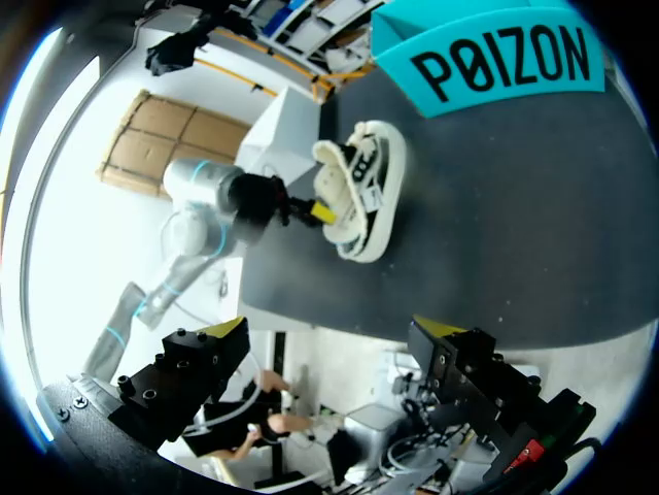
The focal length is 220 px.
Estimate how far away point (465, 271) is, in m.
0.235
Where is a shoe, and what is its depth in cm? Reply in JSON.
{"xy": [357, 183], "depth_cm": 30.0}
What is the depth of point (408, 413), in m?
0.737
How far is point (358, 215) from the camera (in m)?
0.311
